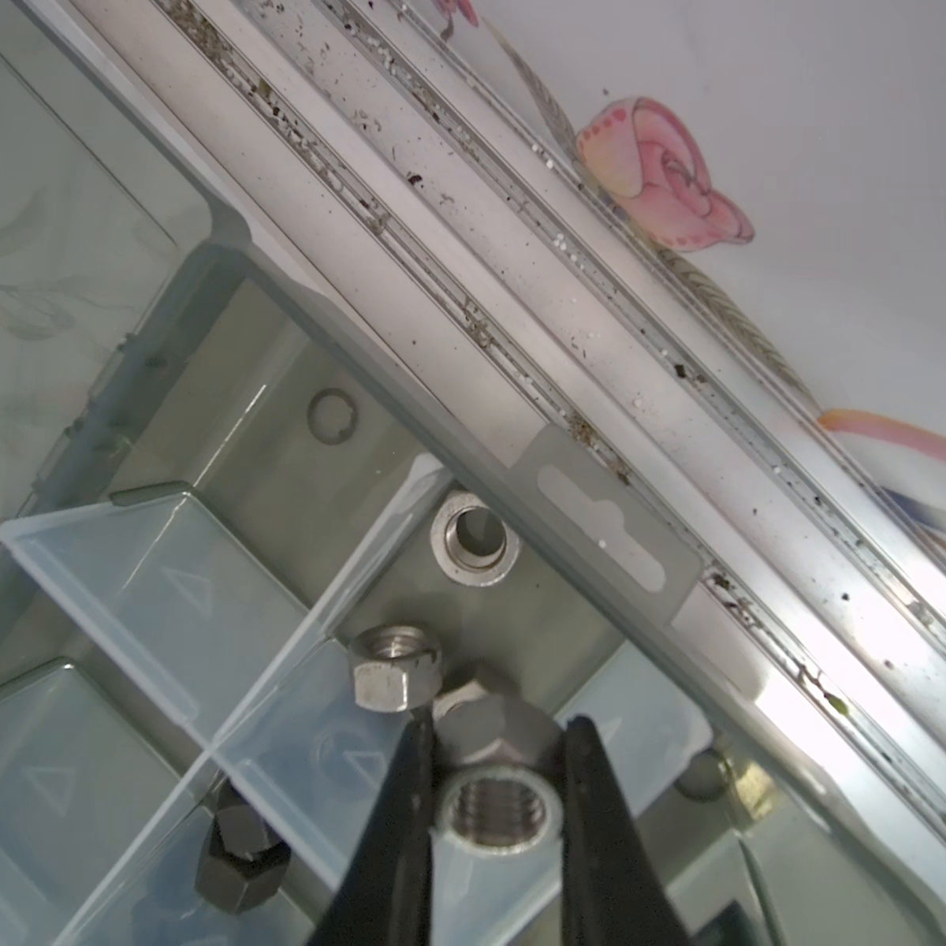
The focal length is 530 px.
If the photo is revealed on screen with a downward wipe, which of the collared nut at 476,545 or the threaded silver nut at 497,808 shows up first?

The collared nut.

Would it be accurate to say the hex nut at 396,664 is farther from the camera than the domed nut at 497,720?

Yes.

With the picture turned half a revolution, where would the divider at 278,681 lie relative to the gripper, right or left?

Right.

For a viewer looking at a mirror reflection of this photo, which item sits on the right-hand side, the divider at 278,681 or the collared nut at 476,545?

The divider.

